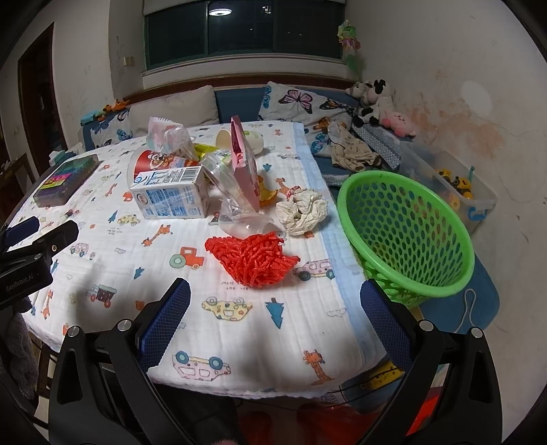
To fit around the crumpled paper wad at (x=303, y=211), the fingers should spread 6 cm.
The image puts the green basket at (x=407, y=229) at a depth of 41 cm.
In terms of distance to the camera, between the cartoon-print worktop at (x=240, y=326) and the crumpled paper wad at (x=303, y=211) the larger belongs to the crumpled paper wad.
